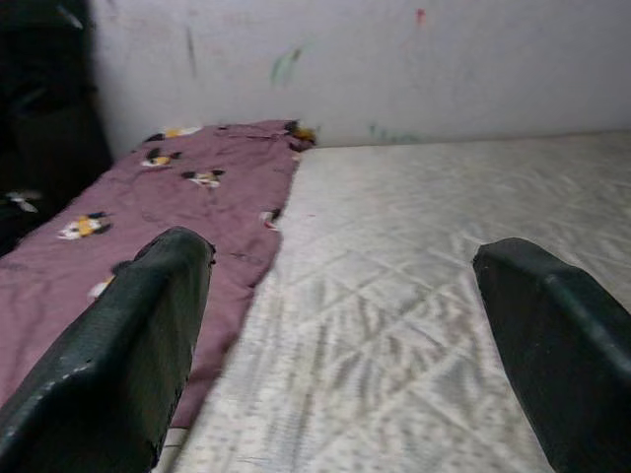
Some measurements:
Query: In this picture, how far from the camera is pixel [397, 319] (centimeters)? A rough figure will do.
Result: 65 cm
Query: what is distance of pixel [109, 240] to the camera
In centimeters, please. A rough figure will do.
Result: 94 cm
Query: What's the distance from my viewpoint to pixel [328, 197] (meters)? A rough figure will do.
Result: 1.06 m
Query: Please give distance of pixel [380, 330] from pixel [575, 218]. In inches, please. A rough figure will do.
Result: 22 in
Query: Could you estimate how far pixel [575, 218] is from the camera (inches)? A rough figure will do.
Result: 34 in
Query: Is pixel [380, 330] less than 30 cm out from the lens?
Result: no
